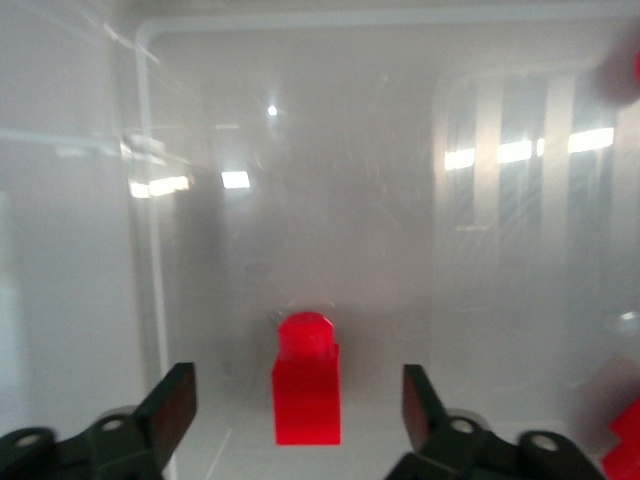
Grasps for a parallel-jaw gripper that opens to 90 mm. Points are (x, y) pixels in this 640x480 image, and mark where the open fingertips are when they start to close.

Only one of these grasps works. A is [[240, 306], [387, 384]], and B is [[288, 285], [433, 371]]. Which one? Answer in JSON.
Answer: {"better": "A", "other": "slips"}

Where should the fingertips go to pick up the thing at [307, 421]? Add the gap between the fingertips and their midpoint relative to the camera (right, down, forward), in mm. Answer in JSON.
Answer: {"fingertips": [[261, 363], [362, 363]], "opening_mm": 53, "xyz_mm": [-6, 62, 203]}

